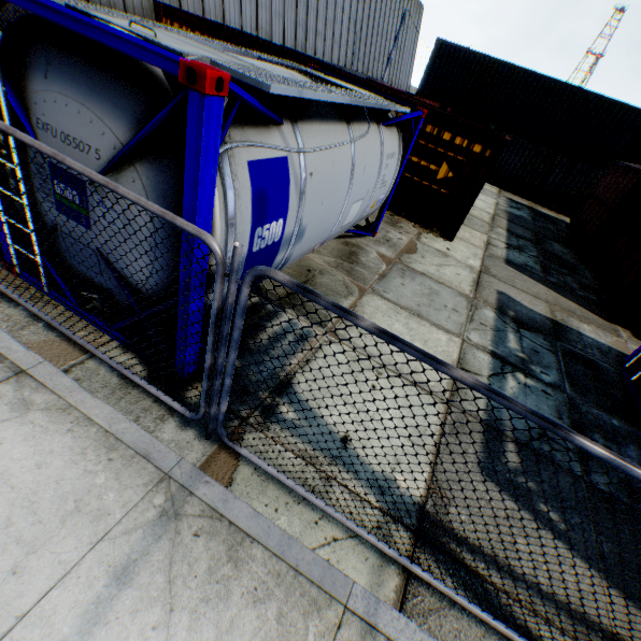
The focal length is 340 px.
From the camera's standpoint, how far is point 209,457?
339cm

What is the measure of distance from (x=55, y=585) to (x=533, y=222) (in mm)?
20518

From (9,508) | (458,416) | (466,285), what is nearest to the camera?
(9,508)

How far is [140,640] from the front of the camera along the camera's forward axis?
2.31m

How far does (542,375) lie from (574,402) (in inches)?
25.3

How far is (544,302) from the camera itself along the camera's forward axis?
29.8 feet

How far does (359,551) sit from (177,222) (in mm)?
3146

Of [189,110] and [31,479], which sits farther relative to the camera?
[31,479]

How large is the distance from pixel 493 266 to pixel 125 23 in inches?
388

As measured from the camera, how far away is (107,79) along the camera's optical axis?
9.04ft

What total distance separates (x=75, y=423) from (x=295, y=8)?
92.4 feet

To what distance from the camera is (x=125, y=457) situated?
3176 mm

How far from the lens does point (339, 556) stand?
9.92 ft

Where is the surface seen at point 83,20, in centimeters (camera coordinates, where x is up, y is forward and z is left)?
(206, 242, 163)

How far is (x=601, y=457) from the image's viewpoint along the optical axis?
68.9 inches

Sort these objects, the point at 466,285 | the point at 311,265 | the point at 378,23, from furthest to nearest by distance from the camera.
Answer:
the point at 378,23 → the point at 466,285 → the point at 311,265

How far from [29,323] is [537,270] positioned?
1270cm

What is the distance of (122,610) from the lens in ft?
7.87

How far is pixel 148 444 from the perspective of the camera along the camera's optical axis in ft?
10.9

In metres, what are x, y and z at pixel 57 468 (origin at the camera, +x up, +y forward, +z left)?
(-1.25, 2.96, 2.23)

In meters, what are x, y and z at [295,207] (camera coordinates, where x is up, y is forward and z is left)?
(1.39, 4.24, 0.31)

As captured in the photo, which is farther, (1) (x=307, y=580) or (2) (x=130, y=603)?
(1) (x=307, y=580)

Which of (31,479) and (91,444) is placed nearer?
(31,479)
